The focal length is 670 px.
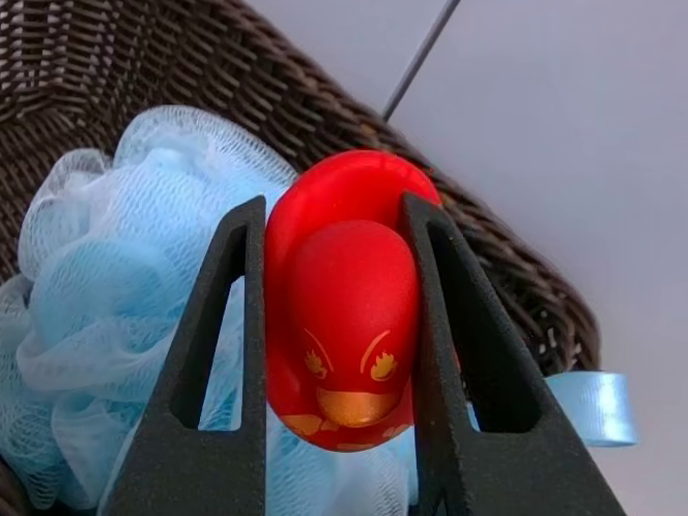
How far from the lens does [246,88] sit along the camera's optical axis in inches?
11.07

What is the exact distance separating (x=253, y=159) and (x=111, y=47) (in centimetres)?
17.8

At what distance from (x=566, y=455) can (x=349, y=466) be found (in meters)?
0.095

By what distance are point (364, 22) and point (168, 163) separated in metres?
0.124

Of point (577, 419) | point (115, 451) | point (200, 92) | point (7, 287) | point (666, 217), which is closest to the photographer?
point (115, 451)

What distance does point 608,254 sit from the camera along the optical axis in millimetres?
239

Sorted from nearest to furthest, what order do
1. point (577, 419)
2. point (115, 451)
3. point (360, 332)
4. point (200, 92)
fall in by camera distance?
point (360, 332), point (115, 451), point (577, 419), point (200, 92)

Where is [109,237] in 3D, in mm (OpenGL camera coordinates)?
(-56, 5, -156)

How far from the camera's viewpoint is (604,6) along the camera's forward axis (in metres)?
0.207

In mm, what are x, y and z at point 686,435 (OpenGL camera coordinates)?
(118, -62, -249)

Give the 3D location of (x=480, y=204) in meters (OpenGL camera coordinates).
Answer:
(0.049, 0.020, -0.257)

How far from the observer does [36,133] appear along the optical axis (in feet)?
1.037

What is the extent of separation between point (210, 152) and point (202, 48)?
0.134 metres

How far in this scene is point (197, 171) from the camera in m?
0.168

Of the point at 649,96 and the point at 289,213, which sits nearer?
the point at 289,213

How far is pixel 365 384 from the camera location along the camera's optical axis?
0.299 feet

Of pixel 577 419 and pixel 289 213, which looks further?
pixel 577 419

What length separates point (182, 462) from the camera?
6.8cm

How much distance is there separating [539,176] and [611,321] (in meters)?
0.058

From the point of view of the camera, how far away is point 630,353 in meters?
0.249

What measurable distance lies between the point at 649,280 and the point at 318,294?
6.96 inches

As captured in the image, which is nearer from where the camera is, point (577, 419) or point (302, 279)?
point (302, 279)

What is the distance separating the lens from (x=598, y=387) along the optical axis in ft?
0.566
